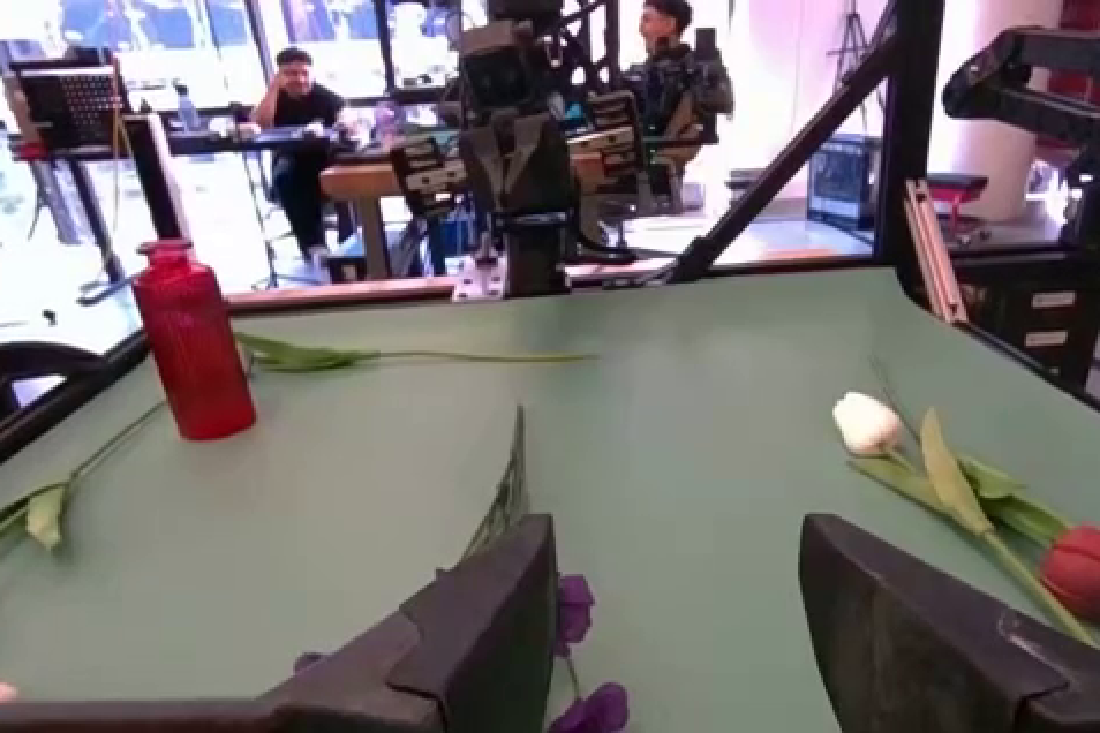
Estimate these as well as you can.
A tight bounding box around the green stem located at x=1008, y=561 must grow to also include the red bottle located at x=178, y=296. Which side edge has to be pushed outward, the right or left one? Left.
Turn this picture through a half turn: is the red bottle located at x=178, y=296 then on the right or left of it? Right.
